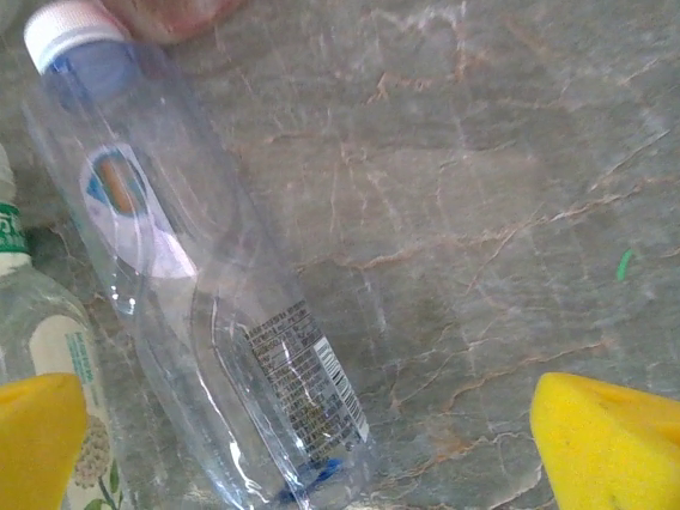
Prompt: In this view, is the blue-labelled bottle at (244, 371) located to the right of the fingertips?
(1) No
(2) Yes
Response: 1

Prompt: Does forward motion of 2 inches put the gripper's fingertips on the near side of the point level with the blue-labelled bottle at (244, 371)?
(1) Yes
(2) No
Response: 2

